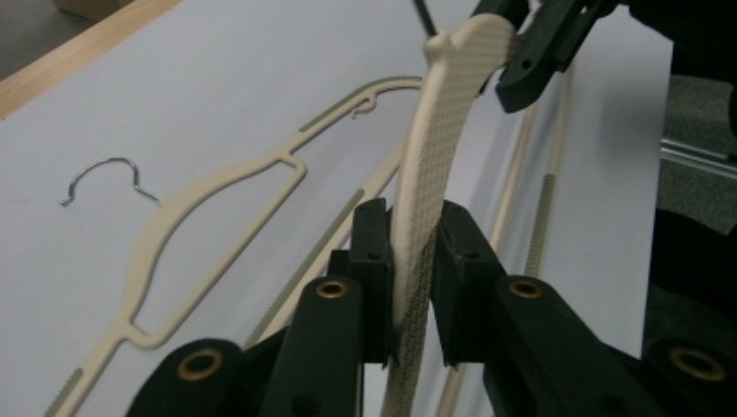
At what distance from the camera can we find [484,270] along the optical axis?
7.7 cm

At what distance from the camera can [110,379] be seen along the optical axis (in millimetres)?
200

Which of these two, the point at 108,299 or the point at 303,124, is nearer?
the point at 108,299

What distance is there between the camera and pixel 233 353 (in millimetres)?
60

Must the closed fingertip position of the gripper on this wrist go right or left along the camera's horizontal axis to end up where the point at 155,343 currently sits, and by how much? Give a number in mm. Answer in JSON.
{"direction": "left", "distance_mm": 128}

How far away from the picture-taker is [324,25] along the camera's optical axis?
0.390 m

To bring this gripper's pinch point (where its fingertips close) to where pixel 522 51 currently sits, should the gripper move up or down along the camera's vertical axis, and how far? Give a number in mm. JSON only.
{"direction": "up", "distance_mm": 60}

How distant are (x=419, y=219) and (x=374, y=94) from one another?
0.841ft

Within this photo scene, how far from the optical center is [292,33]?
0.382m

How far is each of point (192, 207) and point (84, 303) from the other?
3.29 inches

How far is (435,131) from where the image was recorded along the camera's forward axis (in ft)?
0.280

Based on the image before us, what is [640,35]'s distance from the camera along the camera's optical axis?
359mm

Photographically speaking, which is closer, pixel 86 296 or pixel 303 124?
pixel 86 296

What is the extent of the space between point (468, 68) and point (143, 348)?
0.219 meters

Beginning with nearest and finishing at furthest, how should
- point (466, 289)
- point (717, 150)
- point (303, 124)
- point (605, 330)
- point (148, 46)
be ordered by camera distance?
point (466, 289) < point (605, 330) < point (303, 124) < point (148, 46) < point (717, 150)

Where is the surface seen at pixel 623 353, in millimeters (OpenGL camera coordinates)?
(43, -25, -63)

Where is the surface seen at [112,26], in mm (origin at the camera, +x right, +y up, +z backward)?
(-301, 213, -438)

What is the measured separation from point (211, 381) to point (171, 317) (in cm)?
19.0

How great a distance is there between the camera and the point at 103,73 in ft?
1.160

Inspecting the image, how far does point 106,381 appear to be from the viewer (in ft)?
0.656

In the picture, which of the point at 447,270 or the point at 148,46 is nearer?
the point at 447,270

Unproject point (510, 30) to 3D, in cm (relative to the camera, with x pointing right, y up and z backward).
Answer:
(5.0, 6.3, -13.3)

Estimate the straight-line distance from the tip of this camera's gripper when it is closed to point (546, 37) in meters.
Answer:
0.080

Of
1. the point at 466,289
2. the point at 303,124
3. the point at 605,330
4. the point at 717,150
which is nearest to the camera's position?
the point at 466,289

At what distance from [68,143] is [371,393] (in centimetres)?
30.6

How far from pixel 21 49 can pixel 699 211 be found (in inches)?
93.07

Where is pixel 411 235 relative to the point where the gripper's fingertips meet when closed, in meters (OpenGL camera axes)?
(0.000, 0.001, 0.028)
